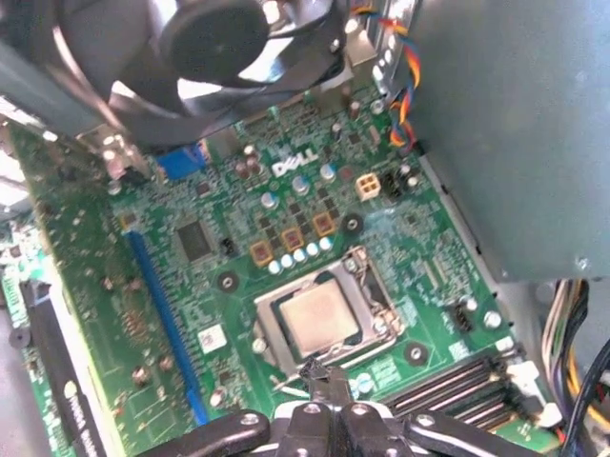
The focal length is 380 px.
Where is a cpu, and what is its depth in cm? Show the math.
Location: (319, 317)
Opposite edges: (290, 331), (347, 304)
Span in pixels = √((347 - 290)² + (331 - 304)²) = 63 px
Real span ≈ 3.3 cm
Depth = focal length · real span / span in pixels = 380 · 3.3 / 63 = 19.9 cm
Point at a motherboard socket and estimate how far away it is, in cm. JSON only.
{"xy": [374, 287], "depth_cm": 20.2}
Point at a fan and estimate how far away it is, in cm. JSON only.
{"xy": [220, 39], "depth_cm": 11.9}
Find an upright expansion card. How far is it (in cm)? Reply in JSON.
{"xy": [57, 315], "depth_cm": 13.7}
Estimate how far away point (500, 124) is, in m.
0.145
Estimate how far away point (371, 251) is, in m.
0.208
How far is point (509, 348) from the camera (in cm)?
18.7
